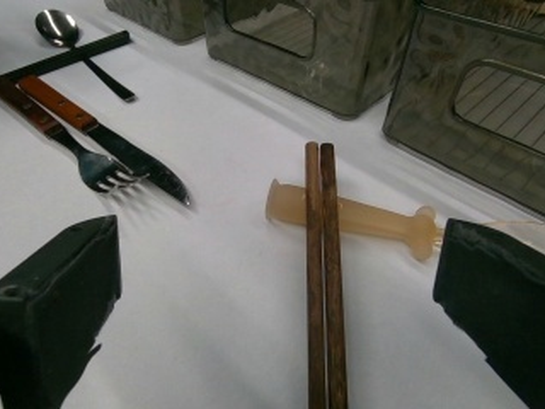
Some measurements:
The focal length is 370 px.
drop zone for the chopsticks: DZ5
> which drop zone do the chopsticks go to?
The chopsticks go to DZ5.
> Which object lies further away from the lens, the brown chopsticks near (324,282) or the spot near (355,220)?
the spot near (355,220)
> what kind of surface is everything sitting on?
Everything is on a plain white surface, like a tabletop.
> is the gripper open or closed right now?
The gripper is open.
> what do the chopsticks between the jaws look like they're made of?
They look like they're made of wood.
